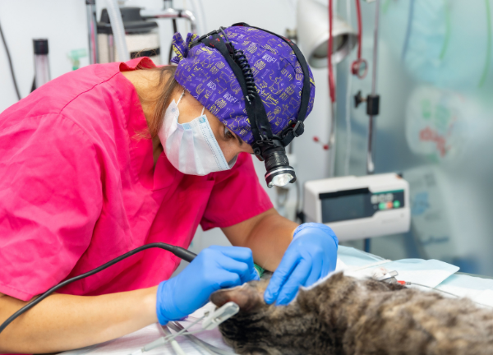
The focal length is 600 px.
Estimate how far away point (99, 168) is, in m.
0.853
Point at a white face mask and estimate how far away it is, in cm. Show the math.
Pixel: (191, 144)
Endpoints: (164, 113), (217, 171)
Size in pixels = sqrt((217 - 164)^2 + (171 - 113)^2) = 79 px
Actual size ≈ 12.7 cm
Distance from the camera = focal length * actual size / size in pixels = 600 * 12.7 / 79 = 96.5 cm
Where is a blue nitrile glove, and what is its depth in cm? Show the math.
Pixel: (204, 280)
Endpoints: (156, 310), (251, 251)
Size in pixels = sqrt((251 - 156)^2 + (310 - 251)^2) = 112 px
Actual size ≈ 15.5 cm
Distance from the camera = focal length * actual size / size in pixels = 600 * 15.5 / 112 = 83.0 cm
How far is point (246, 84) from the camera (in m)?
0.914
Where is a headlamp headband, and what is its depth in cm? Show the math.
Pixel: (256, 107)
Endpoints: (233, 25), (294, 181)
Size in pixels = sqrt((294 - 233)^2 + (181 - 25)^2) = 168 px
Actual size ≈ 25.8 cm
Distance from the camera = focal length * actual size / size in pixels = 600 * 25.8 / 168 = 92.1 cm
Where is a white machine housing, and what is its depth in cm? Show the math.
Pixel: (359, 205)
Endpoints: (304, 203), (409, 207)
Size in pixels = sqrt((409 - 304)^2 + (207 - 203)^2) = 105 px
Actual size ≈ 25.2 cm
Distance from the camera = focal length * actual size / size in pixels = 600 * 25.2 / 105 = 144.0 cm
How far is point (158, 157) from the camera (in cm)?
104.8
